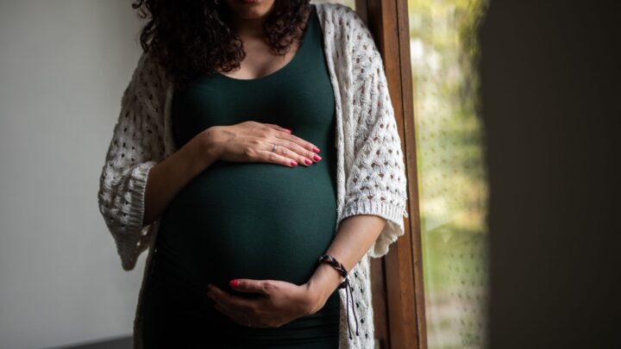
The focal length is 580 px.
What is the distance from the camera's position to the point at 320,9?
1289mm

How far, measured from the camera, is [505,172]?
114cm

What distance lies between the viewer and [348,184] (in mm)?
1147

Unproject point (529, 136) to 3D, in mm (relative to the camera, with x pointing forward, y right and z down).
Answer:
(1080, 404, -70)

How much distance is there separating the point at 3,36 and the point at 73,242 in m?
0.85

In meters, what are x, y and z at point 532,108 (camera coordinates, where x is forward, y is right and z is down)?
(1.07, 0.41, -0.12)

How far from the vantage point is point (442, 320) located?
1.41 metres

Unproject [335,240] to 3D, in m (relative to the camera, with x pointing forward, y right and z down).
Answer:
(1.08, 0.05, 0.12)

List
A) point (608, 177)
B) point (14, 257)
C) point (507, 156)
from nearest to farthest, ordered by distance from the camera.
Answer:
point (608, 177) → point (507, 156) → point (14, 257)

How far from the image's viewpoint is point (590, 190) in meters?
0.99

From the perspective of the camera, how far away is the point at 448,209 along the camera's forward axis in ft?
4.48

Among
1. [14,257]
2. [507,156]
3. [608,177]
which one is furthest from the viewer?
[14,257]

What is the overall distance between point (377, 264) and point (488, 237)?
411 mm

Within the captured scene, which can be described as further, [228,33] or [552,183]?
[228,33]

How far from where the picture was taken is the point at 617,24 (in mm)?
928

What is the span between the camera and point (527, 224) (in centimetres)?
110

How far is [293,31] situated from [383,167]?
357 mm

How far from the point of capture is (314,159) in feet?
3.78

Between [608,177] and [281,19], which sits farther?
[281,19]

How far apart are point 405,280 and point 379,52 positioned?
55cm

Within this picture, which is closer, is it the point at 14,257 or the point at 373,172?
the point at 373,172

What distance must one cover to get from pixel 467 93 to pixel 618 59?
0.35m

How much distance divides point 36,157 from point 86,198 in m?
0.25
